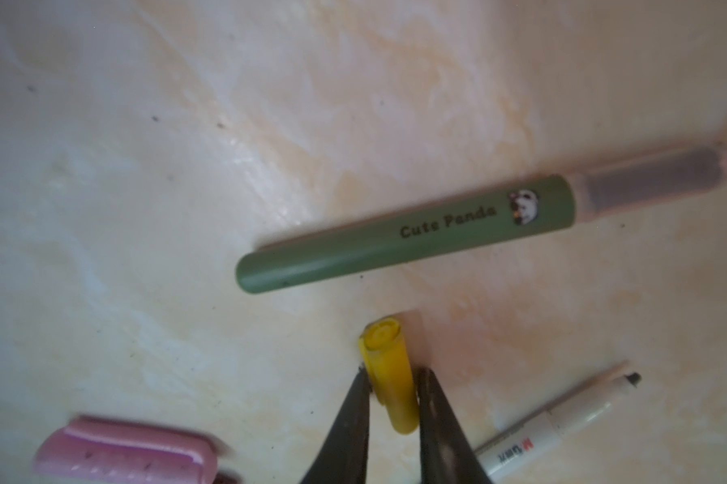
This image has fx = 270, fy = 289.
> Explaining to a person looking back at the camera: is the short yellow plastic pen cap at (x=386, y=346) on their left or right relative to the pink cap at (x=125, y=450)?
left
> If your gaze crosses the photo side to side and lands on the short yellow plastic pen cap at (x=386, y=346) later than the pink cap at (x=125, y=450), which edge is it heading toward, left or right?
right
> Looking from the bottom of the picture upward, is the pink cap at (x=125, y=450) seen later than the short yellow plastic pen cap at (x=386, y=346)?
no
